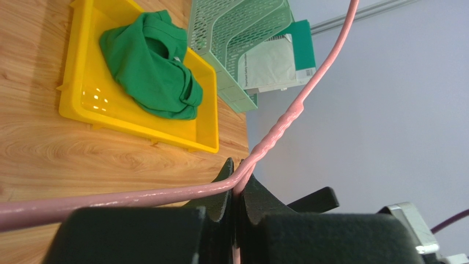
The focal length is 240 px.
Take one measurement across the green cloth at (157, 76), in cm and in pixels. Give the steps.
Real size ≈ 21.1 cm
Opposite edges: (135, 21), (174, 118)
Size in pixels = √((174 − 135)² + (118 − 21)²) = 105 px
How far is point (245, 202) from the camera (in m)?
0.083
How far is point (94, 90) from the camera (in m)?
0.404
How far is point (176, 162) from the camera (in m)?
0.563
